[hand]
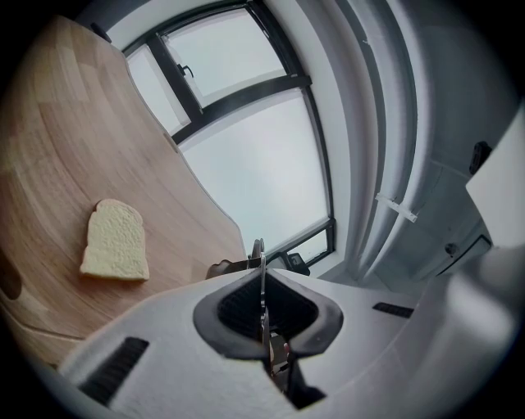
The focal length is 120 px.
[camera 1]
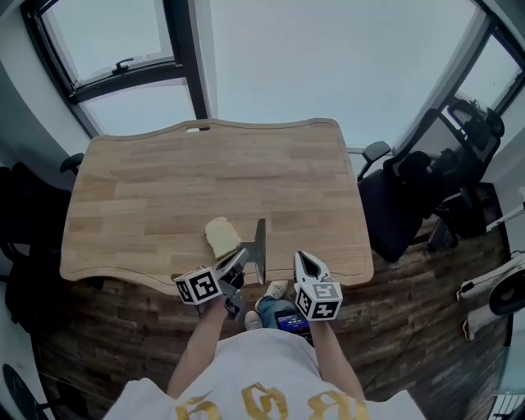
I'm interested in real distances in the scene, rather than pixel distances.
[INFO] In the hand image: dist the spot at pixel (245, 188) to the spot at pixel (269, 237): 0.76 m
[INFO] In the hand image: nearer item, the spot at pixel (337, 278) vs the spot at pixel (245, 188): The spot at pixel (245, 188)
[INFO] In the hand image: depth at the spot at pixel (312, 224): 1.69 m
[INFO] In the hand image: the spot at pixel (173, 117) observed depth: 0.63 m
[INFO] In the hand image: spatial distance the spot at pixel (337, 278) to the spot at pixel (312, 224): 1.84 m
